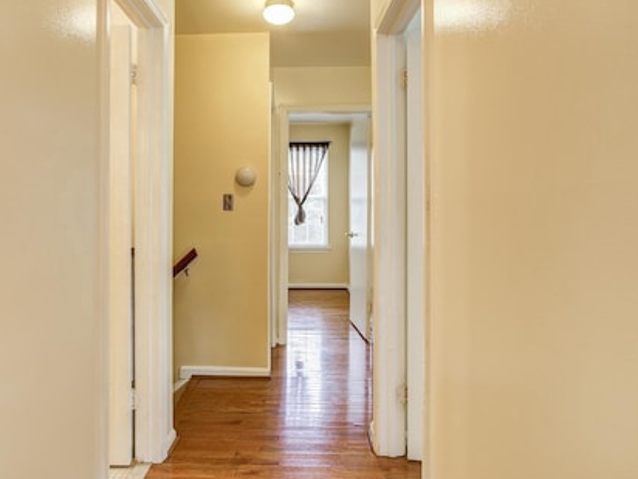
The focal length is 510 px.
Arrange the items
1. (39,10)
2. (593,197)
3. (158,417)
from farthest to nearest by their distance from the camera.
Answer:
(158,417) → (39,10) → (593,197)

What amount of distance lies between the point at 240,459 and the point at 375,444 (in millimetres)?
676

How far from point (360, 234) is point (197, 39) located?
2.57 metres

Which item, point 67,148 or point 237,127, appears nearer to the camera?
point 67,148

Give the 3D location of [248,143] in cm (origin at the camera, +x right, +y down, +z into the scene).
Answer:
(-52, -70, 363)

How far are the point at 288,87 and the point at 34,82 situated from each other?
358cm

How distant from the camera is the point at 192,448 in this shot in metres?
2.60

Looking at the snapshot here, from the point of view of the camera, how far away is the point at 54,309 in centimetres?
121

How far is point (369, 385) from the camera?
12.0 feet

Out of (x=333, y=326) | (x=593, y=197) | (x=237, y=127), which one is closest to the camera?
(x=593, y=197)

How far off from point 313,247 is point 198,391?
5090 mm

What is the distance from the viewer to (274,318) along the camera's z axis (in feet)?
15.2

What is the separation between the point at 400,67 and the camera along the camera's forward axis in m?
2.56

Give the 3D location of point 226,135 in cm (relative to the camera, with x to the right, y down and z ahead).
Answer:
(-68, -76, 362)

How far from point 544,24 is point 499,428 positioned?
78 centimetres

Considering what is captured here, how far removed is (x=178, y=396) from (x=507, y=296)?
110 inches

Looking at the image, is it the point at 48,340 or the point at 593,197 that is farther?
the point at 48,340

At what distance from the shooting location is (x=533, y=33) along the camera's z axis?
92cm

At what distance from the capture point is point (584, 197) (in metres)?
0.80

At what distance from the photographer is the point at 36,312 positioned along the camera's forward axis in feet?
3.67

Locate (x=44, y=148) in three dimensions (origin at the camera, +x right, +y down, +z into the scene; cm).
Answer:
(-66, -22, 113)

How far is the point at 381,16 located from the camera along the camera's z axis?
235 centimetres
